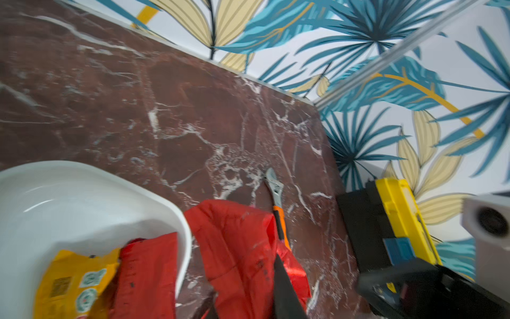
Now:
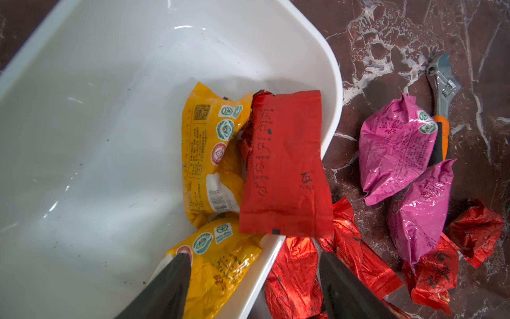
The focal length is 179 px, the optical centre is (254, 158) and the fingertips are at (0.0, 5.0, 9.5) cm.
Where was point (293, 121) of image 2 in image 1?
[153, 267]
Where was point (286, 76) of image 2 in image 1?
[156, 218]
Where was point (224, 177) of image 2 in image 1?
out of view
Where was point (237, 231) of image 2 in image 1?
out of view
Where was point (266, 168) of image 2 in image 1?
out of view
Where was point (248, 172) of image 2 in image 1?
out of view
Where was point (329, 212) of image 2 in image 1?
out of view
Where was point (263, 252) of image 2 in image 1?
out of view
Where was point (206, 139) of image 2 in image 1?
[63, 315]
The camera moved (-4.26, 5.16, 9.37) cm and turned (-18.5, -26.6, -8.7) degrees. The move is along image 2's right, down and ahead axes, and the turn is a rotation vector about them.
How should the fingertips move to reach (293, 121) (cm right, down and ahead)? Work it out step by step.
In image 1: (153, 267)
Lens distortion: small, but non-square pixels can throw off triangulation
Depth ≈ 13.2 cm
Right of the camera = (x - centre x) × depth / focal length = (293 - 254) × 13.2 / 179 = 2.9 cm
Down from the camera = (y - centre y) × depth / focal length = (121 - 158) × 13.2 / 179 = -2.7 cm
From the fingertips = (right, down, depth) - fingertips = (2.9, -2.7, 13.2) - (0.0, 5.0, 9.5) = (2.9, -7.7, 3.7) cm
Between the fingers? no
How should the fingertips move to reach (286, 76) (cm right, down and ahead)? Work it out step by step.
In image 1: (156, 218)
Lens distortion: small, but non-square pixels can throw off triangulation
Depth ≈ 16.1 cm
Right of the camera ≈ 2.9 cm
Down from the camera ≈ -6.9 cm
From the fingertips = (right, down, depth) - fingertips = (2.9, -6.9, 16.1) - (0.0, 5.0, 9.5) = (2.9, -11.9, 6.6) cm
Between the fingers? no
